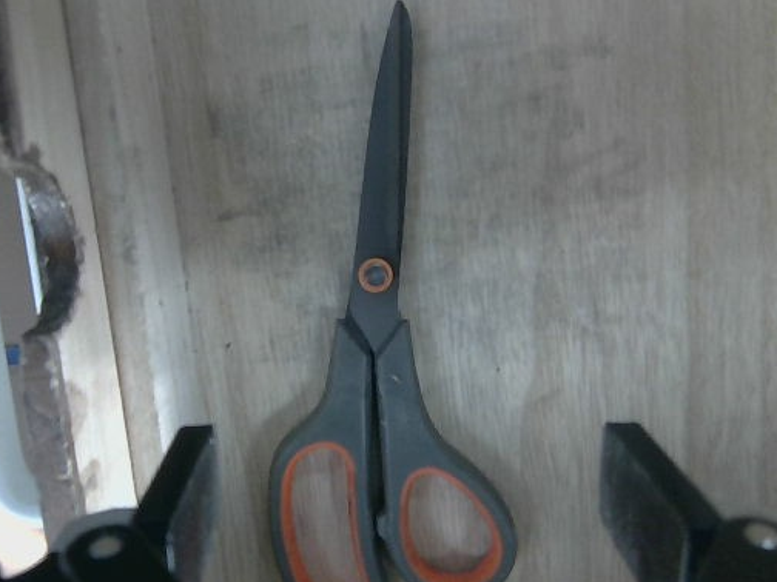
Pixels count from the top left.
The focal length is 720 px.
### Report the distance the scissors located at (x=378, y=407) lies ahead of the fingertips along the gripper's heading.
The along-axis distance from the fingertips to the scissors located at (x=378, y=407) works out to 6.1 centimeters.

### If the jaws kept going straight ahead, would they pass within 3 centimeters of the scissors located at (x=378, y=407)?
Yes.

